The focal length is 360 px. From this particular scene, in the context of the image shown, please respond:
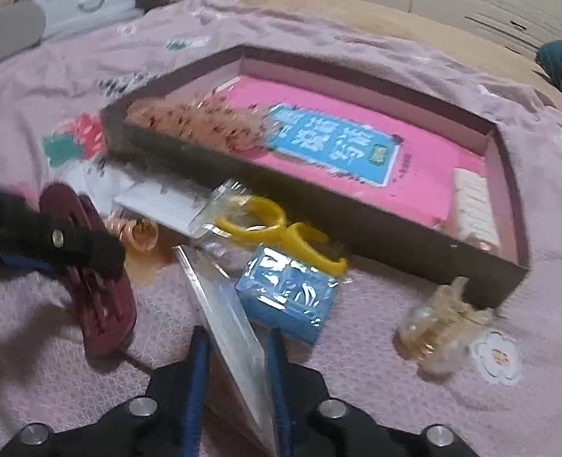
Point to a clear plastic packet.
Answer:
(235, 335)

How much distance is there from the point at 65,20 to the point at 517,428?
5.273 feet

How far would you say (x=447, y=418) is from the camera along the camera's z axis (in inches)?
5.19

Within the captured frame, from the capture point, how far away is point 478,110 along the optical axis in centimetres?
38.7

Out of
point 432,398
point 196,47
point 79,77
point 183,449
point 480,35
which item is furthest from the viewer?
point 480,35

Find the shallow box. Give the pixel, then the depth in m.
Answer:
[298, 212], 0.200 m

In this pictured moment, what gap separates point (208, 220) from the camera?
18.3 cm

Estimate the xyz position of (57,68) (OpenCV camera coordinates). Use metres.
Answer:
(-0.303, -0.233, 0.391)

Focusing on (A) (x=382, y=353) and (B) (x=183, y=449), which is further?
(A) (x=382, y=353)

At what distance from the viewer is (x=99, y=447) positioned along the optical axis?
56 millimetres

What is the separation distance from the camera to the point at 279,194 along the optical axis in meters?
0.199

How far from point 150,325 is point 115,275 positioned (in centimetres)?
2.9

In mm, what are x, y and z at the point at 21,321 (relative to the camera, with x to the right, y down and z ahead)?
(-129, 46, 140)

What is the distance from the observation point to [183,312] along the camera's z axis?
16.0cm

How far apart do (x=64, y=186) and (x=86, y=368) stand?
0.097 meters

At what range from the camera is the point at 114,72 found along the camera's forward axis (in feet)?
1.240

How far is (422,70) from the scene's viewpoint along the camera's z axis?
18.86 inches

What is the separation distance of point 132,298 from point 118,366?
0.103ft

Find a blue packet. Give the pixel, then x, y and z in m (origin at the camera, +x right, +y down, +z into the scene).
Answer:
(287, 294), at (0.003, 0.027, 0.148)

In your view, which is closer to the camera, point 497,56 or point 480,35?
point 497,56
